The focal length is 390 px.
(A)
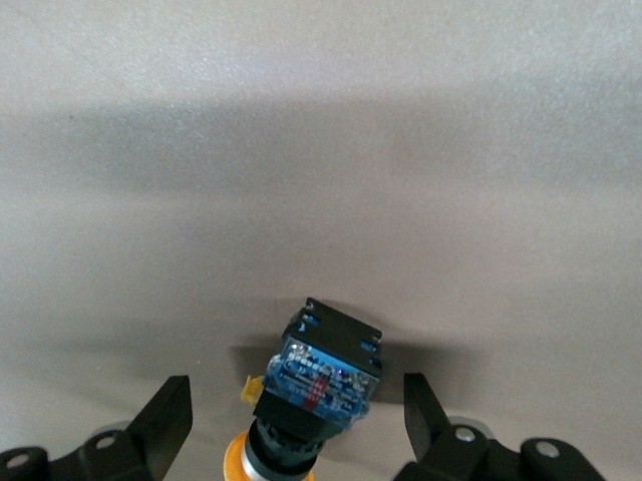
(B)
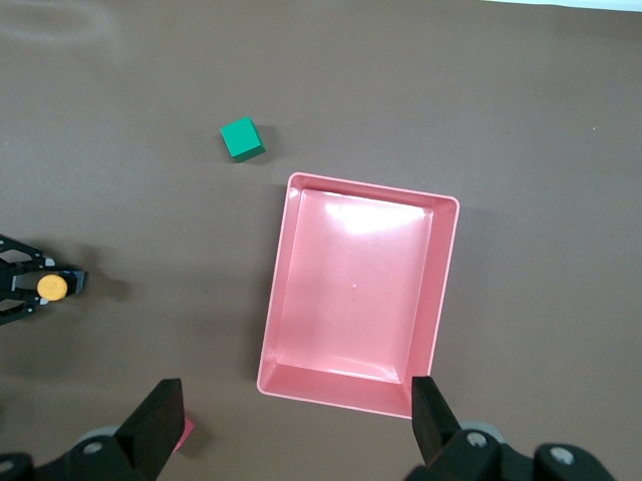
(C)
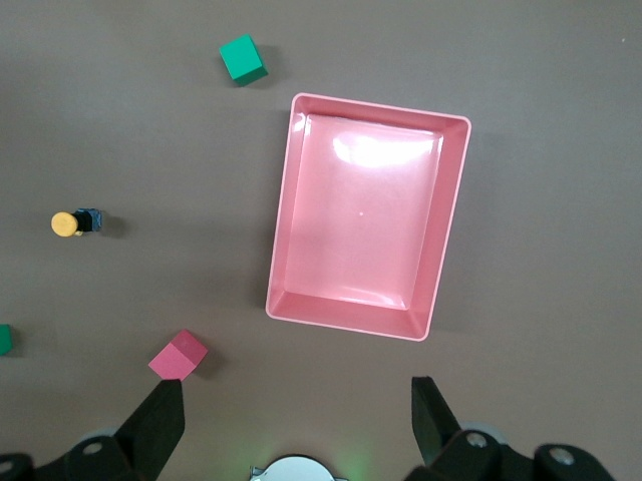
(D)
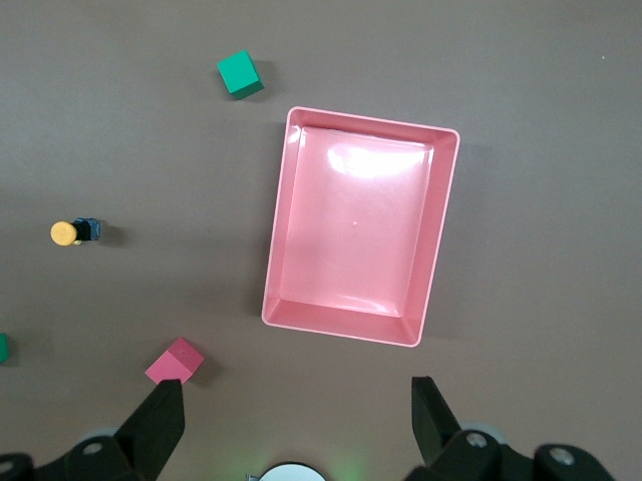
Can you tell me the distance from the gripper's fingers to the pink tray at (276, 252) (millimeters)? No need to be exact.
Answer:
Distance is 445 mm.
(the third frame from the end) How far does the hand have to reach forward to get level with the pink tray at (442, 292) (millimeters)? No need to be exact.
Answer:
374 mm more.
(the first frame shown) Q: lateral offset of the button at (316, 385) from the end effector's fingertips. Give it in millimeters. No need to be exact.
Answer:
My estimate is 8 mm right.
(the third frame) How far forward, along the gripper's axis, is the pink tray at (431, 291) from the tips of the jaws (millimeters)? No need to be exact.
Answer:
The pink tray at (431, 291): 397 mm.
